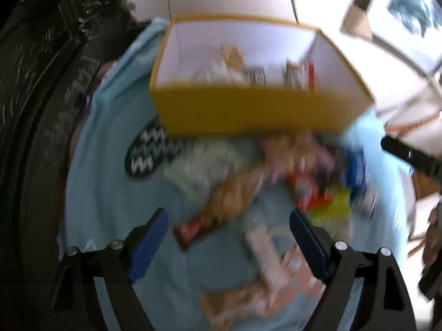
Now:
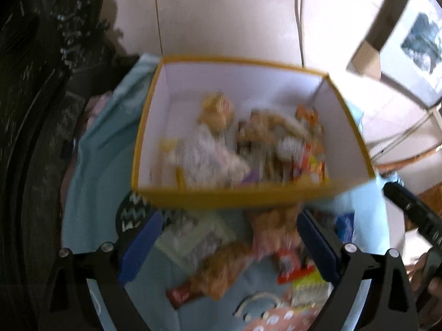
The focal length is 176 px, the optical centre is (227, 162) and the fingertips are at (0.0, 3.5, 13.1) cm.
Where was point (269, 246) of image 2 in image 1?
[283, 164]
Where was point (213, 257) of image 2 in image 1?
[226, 181]
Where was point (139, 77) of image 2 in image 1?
[153, 34]
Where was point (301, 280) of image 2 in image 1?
[320, 211]
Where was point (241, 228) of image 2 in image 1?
[251, 152]
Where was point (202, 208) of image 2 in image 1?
[213, 135]
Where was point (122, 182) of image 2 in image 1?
[132, 126]
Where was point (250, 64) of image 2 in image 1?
[251, 20]
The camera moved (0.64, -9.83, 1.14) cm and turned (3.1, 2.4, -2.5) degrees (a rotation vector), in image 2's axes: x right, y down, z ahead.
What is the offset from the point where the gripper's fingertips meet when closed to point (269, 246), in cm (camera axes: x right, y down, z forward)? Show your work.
Match in image 1: (283, 164)
Lens distortion: too large to triangulate
Estimated depth ≈ 22.1 cm
Right of the camera ≈ 5.8 cm
Down from the camera ≈ 11.7 cm
Offset = (right, down, depth) − fingertips = (5.8, 11.7, 22.1) − (0.0, 3.5, 13.1) = (5.8, 8.2, 9.0) cm
Would closing now pinch that exact spot? no
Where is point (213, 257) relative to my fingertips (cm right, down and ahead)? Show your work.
Match in image 1: (226, 181)
Lens distortion: too large to triangulate
Estimated depth ≈ 22.1 cm
Right of the camera ≈ -2.0 cm
Down from the camera ≈ 13.2 cm
Offset = (right, down, depth) − fingertips = (-2.0, 13.2, 22.1) − (0.0, 3.5, 13.1) = (-2.0, 9.7, 9.0) cm
Would closing now pinch that exact spot? no
